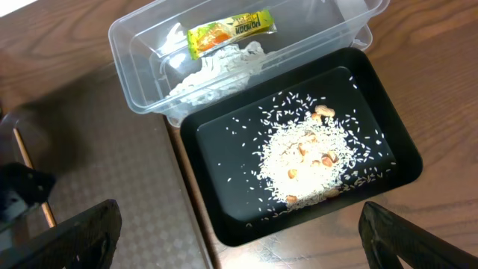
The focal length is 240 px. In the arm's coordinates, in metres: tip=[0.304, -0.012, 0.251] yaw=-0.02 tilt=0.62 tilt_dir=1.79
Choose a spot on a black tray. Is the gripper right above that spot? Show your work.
Black tray: pixel (329, 78)
Going straight down, the gripper lands at: (268, 188)
Error right in the picture ≈ 0.093 m
Error up in the picture ≈ 0.161 m
Picture right, in the arm's axes = (cos(yaw), sin(yaw)) = (cos(-0.02), sin(-0.02)) = (1.000, -0.020)
Picture up, in the arm's axes = (-sin(yaw), cos(yaw)) = (0.020, 1.000)
Move = error right × picture right + error up × picture up = 0.093 × (1.000, -0.020) + 0.161 × (0.020, 1.000) = (0.096, 0.159) m
Goal = tip + move = (0.304, -0.012) + (0.096, 0.159) = (0.400, 0.147) m
Length of the move = √(0.096² + 0.159²) = 0.186 m
Lined up (within 0.02 m)? 0.186 ≥ 0.02, so no
